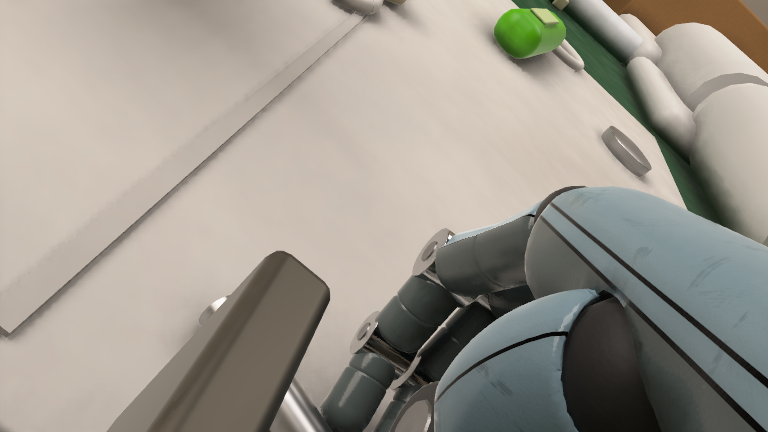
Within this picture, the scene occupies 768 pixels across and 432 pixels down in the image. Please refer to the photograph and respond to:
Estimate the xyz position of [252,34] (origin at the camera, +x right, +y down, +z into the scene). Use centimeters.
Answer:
(-7.0, -9.7, 37.9)

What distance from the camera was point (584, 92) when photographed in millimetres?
978

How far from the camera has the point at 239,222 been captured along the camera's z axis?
0.262m

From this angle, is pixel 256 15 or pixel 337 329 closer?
pixel 337 329

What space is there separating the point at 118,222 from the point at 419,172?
215mm

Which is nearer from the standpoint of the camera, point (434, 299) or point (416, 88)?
point (434, 299)

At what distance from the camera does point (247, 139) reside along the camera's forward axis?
0.304 metres

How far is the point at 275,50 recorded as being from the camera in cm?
38.5

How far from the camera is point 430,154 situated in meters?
0.436

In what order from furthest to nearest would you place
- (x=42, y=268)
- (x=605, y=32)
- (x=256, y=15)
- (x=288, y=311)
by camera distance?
(x=605, y=32), (x=256, y=15), (x=42, y=268), (x=288, y=311)

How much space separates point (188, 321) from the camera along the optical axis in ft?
0.698

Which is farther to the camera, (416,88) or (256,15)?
(416,88)

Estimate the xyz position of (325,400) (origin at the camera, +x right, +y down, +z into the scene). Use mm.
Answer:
(-17, 55, 210)

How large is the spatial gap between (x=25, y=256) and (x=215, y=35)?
18.9cm

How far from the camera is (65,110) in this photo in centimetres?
23.9

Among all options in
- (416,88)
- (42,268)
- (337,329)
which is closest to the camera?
(42,268)

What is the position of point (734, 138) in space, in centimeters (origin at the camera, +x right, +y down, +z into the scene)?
(51.9, -11.5, 105.0)

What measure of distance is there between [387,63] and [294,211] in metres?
0.234

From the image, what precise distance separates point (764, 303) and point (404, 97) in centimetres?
40.4

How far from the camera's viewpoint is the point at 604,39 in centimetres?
156.4

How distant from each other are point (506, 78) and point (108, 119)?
524 millimetres

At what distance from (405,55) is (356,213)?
0.246m

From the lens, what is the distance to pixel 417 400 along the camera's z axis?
0.144 meters
